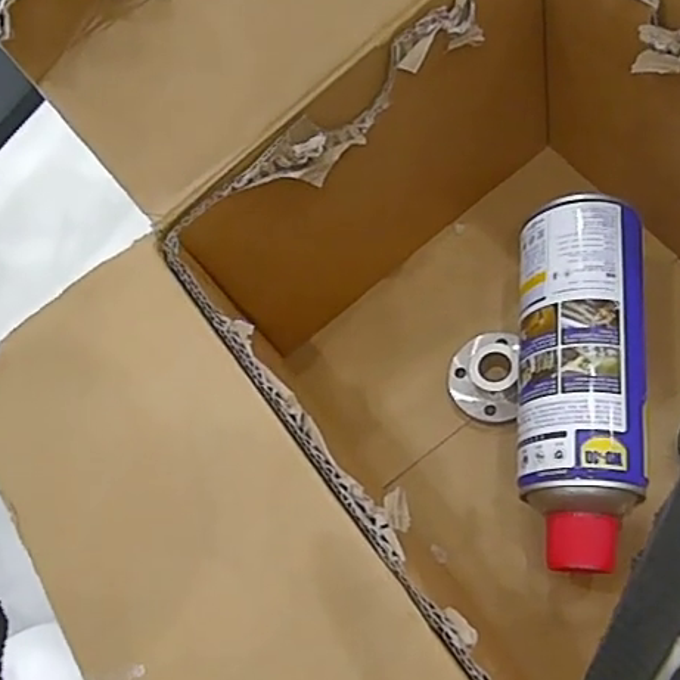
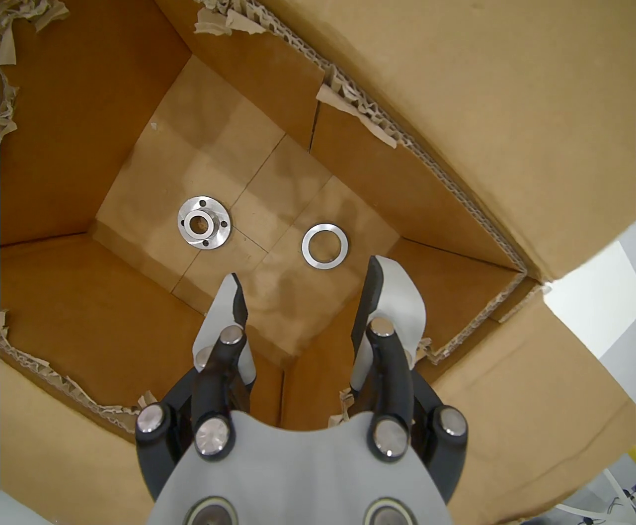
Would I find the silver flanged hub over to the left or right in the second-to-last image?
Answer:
right
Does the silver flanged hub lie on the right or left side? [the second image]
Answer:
left
